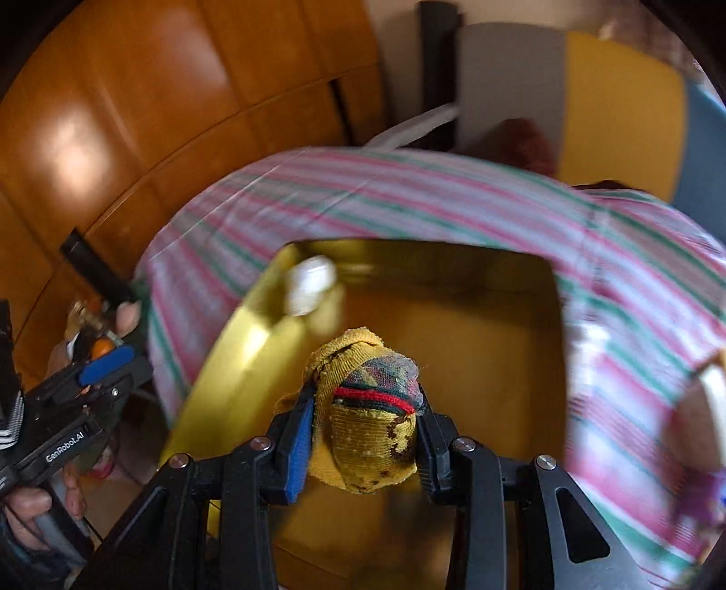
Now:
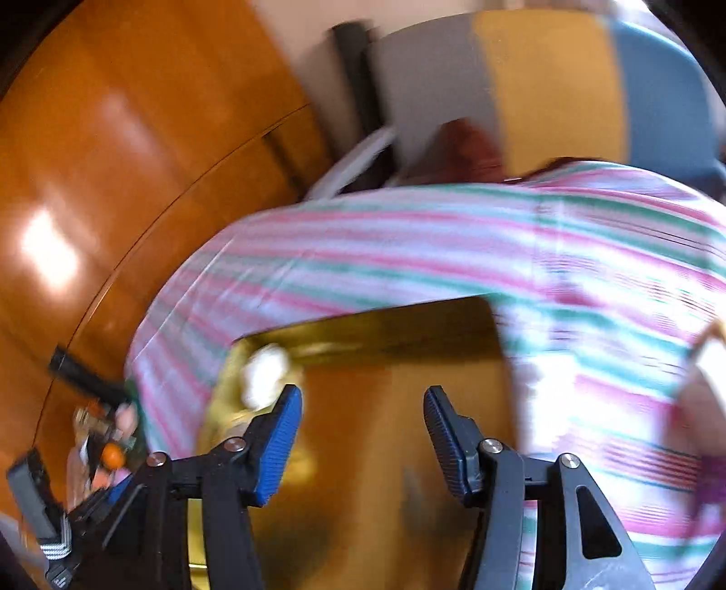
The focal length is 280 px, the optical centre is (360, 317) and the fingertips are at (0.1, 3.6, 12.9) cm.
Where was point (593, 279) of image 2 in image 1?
[625, 284]
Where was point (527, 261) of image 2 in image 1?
[572, 251]
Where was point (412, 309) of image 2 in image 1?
[471, 251]
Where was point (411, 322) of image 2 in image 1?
[465, 265]
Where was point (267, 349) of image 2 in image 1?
[315, 259]
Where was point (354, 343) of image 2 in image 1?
[402, 272]
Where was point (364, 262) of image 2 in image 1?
[420, 208]
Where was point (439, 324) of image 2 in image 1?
[490, 274]
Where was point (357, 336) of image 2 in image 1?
[407, 266]
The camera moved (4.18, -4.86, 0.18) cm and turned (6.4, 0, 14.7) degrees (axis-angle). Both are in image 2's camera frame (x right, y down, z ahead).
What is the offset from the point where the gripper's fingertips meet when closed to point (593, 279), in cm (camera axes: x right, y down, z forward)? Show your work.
Same point in image 1: (625, 284)
Lens distortion: too large to triangulate
Estimated depth ≈ 20.7 cm
Right of the camera ≈ 23.6 cm
Down from the camera ≈ -3.8 cm
From the fingertips = (right, down, depth) − fingertips = (23.6, -3.8, 20.7) − (0.1, 3.6, 12.9) = (23.5, -7.4, 7.8) cm
Between the fingers? no
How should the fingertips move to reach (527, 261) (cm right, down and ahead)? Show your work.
Same point in image 1: (572, 251)
Lens distortion: too large to triangulate
Estimated depth ≈ 25.7 cm
Right of the camera ≈ 17.9 cm
Down from the camera ≈ -6.0 cm
From the fingertips = (right, down, depth) − fingertips = (17.9, -6.0, 25.7) − (0.1, 3.6, 12.9) = (17.8, -9.6, 12.8) cm
Between the fingers? no
